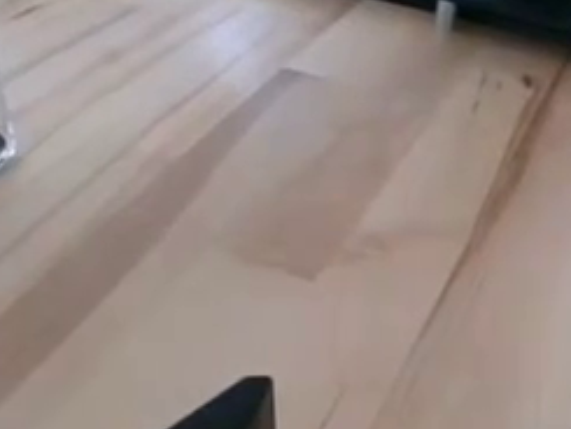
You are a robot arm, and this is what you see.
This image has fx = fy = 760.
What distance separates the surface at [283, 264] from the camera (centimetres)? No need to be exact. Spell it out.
Thirty centimetres.
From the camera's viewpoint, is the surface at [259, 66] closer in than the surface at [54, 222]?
No.
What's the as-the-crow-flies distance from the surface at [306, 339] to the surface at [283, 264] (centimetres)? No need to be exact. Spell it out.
Four centimetres.
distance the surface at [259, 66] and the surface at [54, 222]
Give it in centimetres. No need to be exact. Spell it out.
Sixteen centimetres.
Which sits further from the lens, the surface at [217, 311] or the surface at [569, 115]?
The surface at [569, 115].
